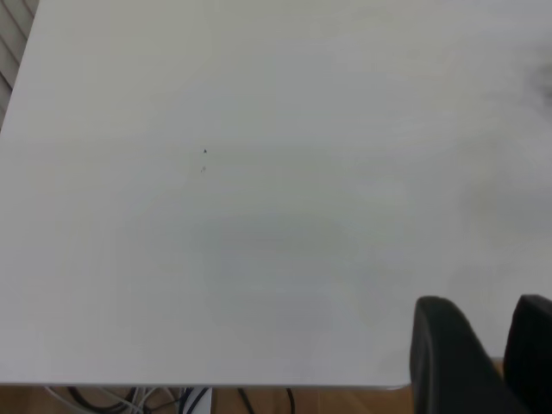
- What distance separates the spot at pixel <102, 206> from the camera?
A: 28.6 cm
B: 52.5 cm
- B
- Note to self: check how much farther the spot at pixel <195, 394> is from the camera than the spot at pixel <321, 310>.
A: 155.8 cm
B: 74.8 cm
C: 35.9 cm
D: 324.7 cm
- B
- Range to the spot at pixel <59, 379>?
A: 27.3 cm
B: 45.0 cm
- B
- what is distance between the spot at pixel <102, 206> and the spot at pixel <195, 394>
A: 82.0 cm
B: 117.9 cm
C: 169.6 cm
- A
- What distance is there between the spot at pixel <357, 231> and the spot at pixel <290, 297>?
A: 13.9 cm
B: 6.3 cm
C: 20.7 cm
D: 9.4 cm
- D
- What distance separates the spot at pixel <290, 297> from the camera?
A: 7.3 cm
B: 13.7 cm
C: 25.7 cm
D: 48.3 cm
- D
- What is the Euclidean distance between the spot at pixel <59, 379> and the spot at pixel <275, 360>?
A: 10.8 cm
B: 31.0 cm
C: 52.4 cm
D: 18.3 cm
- D
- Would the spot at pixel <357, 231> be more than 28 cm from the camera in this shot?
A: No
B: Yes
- B
